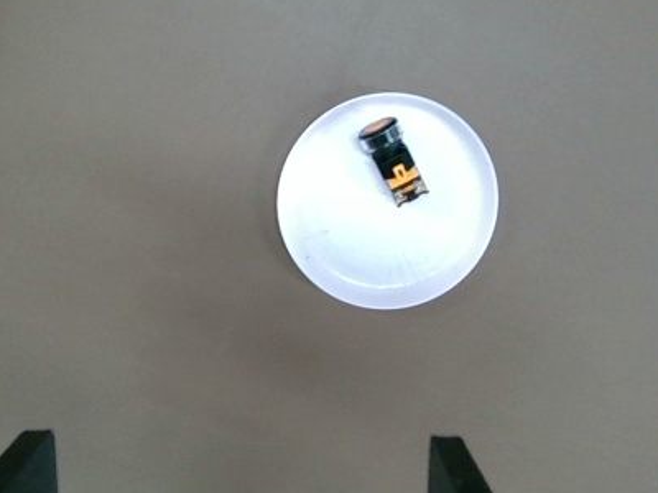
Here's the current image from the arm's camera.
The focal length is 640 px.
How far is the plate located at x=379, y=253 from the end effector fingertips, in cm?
40.4
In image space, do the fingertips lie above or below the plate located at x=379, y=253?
below
